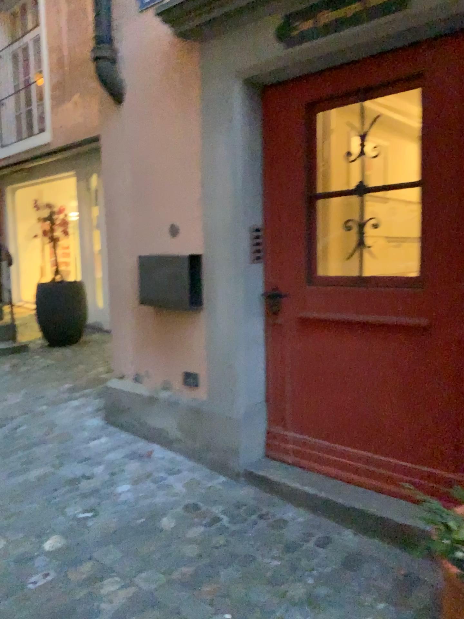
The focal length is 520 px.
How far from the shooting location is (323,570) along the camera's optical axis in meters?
1.92

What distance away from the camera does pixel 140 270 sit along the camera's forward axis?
2.88 metres

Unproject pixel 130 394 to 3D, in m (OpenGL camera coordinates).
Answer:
(-0.61, -0.56, -3.14)

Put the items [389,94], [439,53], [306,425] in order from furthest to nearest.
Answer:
[306,425], [389,94], [439,53]

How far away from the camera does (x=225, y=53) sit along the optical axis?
247 centimetres

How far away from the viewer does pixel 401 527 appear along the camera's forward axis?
206 cm

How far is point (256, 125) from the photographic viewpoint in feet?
8.52

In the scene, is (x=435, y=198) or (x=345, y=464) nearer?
(x=435, y=198)

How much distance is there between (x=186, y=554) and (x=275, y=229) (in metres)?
1.52

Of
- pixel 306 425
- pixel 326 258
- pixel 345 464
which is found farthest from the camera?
pixel 326 258

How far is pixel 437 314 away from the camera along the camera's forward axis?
2076 mm

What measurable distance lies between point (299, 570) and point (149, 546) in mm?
591

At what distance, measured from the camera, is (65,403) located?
3.58 meters

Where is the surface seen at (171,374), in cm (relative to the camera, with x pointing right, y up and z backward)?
(-34, -41, -293)

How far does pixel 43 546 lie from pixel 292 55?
2.28 metres

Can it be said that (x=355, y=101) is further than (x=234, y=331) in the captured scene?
No

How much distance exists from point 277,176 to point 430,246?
85 centimetres

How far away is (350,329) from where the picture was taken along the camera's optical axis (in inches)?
92.9

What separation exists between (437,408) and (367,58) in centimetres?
151

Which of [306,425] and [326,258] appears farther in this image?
[326,258]

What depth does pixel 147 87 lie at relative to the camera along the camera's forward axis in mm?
2857

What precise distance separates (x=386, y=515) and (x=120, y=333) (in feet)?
6.02

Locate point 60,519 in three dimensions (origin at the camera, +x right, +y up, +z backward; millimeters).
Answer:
(-730, -929, -2205)
